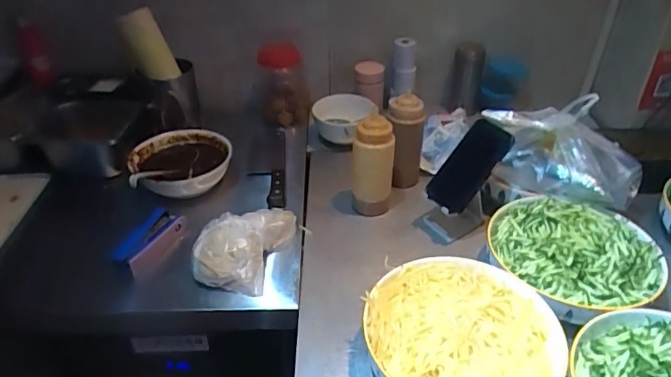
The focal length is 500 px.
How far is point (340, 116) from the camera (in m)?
1.033
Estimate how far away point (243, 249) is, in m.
0.721
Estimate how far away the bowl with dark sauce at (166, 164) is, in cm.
91.7
